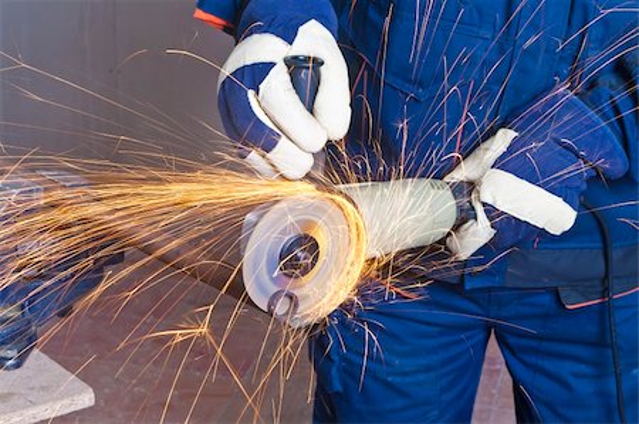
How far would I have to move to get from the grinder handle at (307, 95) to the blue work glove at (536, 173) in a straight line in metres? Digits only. 0.24
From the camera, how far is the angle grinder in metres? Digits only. 1.34
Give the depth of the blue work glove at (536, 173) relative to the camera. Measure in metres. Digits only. 1.38
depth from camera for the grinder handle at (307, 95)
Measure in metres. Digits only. 1.39
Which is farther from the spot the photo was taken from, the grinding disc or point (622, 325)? point (622, 325)
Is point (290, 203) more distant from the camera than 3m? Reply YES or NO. NO
